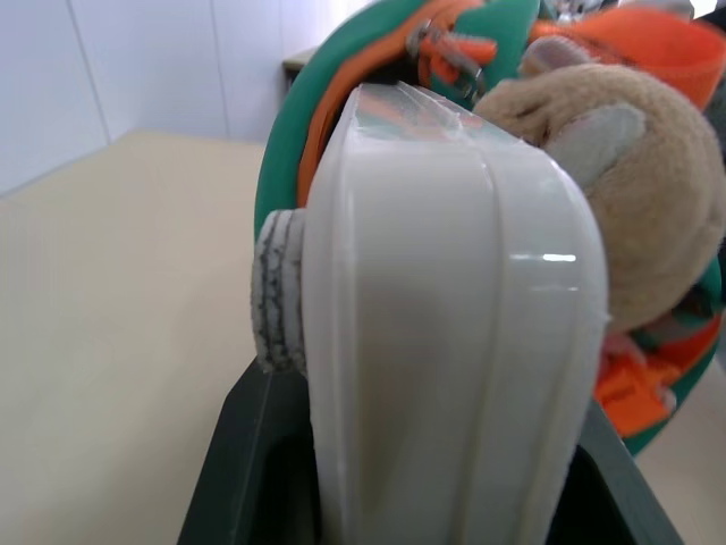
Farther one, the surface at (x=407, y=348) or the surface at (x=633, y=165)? surface at (x=633, y=165)
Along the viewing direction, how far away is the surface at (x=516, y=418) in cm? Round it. 6
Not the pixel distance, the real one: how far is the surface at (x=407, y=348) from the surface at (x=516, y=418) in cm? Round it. 2
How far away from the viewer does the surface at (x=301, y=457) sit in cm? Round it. 6
